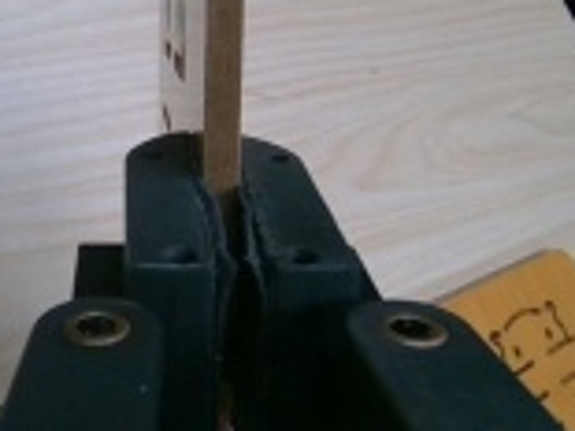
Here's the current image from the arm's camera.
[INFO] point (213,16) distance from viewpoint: 4 inches
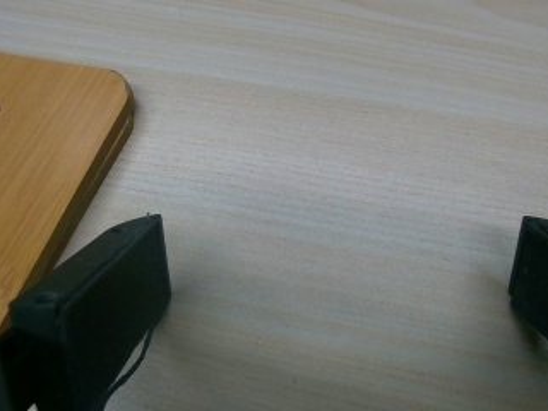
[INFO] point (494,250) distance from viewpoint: 4 inches
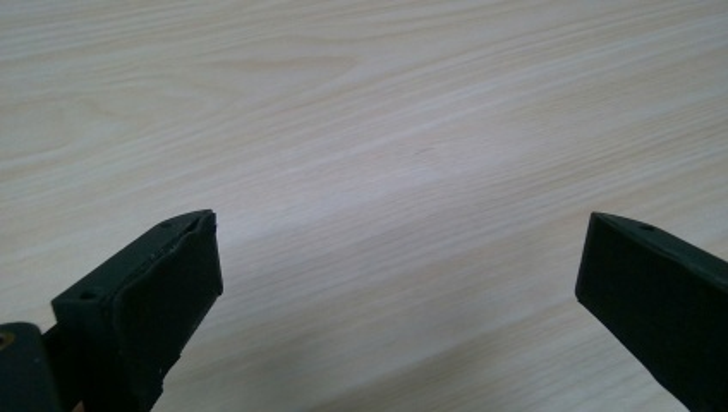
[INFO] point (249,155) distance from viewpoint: 6 inches
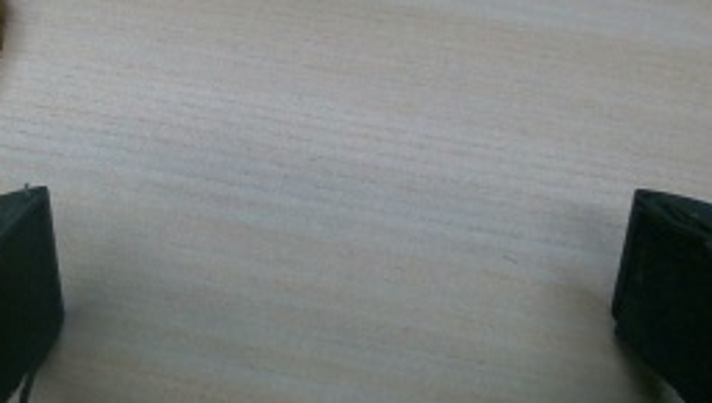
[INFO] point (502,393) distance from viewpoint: 4 inches
